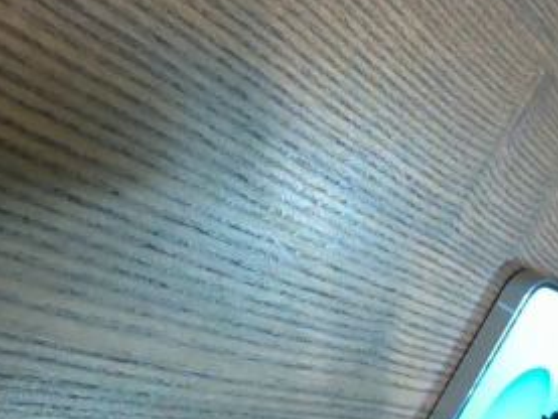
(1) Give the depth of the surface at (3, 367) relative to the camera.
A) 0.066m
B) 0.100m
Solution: B
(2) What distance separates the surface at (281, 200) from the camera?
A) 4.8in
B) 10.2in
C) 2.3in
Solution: A
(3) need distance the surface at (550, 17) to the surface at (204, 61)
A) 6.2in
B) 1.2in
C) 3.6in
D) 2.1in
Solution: C
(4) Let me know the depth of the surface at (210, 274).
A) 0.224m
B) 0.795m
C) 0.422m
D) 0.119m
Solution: D
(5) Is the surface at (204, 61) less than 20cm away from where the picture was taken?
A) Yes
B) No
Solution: A
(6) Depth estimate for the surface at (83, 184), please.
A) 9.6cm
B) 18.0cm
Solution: A
